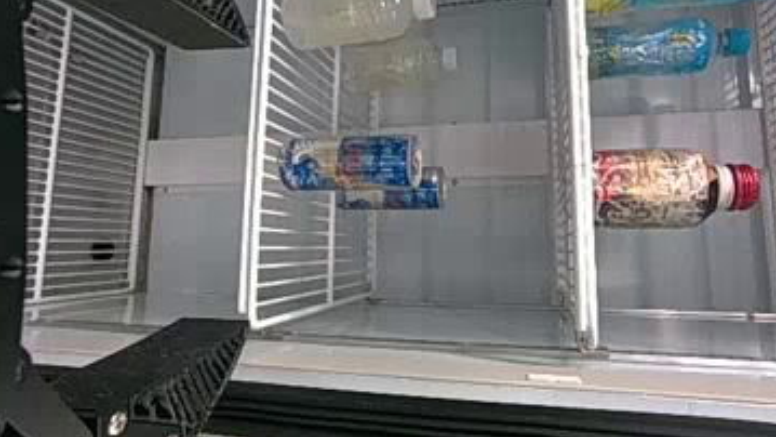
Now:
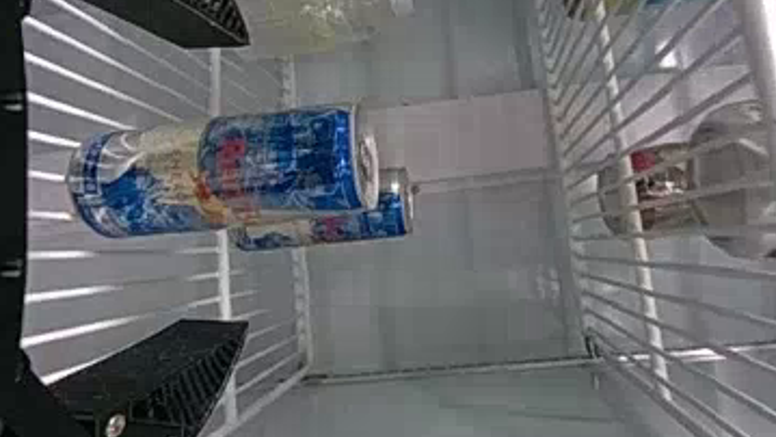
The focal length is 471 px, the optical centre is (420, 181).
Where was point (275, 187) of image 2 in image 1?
[371, 172]
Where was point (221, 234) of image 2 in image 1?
[332, 196]
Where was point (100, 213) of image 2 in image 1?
[291, 177]
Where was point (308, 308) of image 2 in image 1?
[374, 254]
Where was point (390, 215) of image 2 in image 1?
[429, 195]
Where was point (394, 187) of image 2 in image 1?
[433, 178]
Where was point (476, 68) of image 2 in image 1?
[505, 99]
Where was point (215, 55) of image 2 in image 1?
[335, 89]
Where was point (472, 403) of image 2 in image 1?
[469, 314]
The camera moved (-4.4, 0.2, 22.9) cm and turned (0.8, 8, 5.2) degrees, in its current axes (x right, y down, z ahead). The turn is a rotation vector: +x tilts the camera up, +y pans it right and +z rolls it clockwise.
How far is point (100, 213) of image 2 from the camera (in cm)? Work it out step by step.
Match in image 1: (291, 177)
Lens distortion: small
Without the rotation = (291, 177) rotated by (-0.8, -8, -5.2) degrees = (218, 199)
Shift in x = 218 - 100 = 118 px
Pixels from centre = 218 - 420 = -202 px
Depth = (focal length * move right - pixels from centre * move ahead) / shift = (471 * (-4.4) - (-202) * 22.9) / 118 = (-2072.4 - (-4625.8)) / 118 = 2553.4 / 118 = 21.6 cm
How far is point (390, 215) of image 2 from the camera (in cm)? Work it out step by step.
Match in image 1: (429, 195)
Lens distortion: small
Without the rotation = (429, 195) rotated by (-0.8, -8, -5.2) degrees = (365, 204)
Shift in x = 365 - 390 = -25 px
Pixels from centre = 365 - 420 = -55 px
Depth = (focal length * move right - pixels from centre * move ahead) / shift = (471 * (-4.4) - (-55) * 22.9) / (-25) = (-2072.4 - (-1259.5)) / (-25) = -812.9 / (-25) = 32.5 cm
